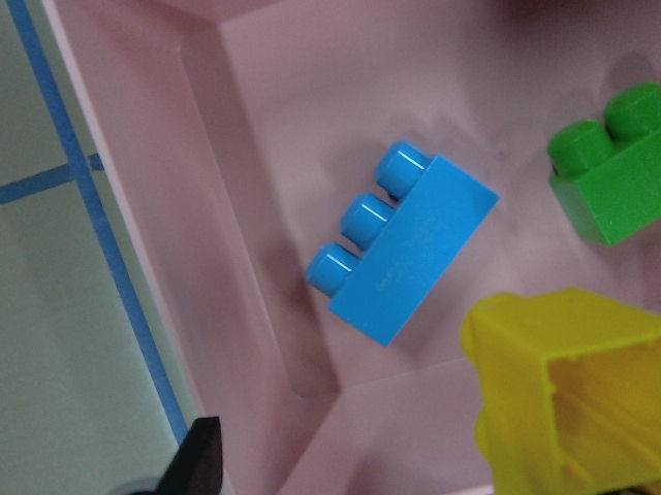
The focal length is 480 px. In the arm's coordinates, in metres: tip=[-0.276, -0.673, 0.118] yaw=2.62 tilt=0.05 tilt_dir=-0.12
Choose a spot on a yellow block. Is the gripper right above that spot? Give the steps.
Yellow block: at (561, 406)
Spot straight below the gripper: (367, 336)
Error right in the picture: about 0.057 m
Error up in the picture: about 0.012 m (measured parallel to the ground, though from here the point appears below the landing spot)
Picture right, in the arm's axes = (cos(yaw), sin(yaw)) = (cos(2.62), sin(2.62)) = (-0.867, 0.498)
Picture up, in the arm's axes = (-sin(yaw), cos(yaw)) = (-0.498, -0.867)
Move = error right * picture right + error up * picture up = 0.057 * (-0.867, 0.498) + 0.012 * (-0.498, -0.867) = (-0.055, 0.018) m
New position = tip + move = (-0.276, -0.673) + (-0.055, 0.018) = (-0.331, -0.655) m
Distance to move = sqrt((-0.055)^2 + 0.018^2) = 0.058 m
Lined up (within 0.02 m)? 0.058 >= 0.02, so no
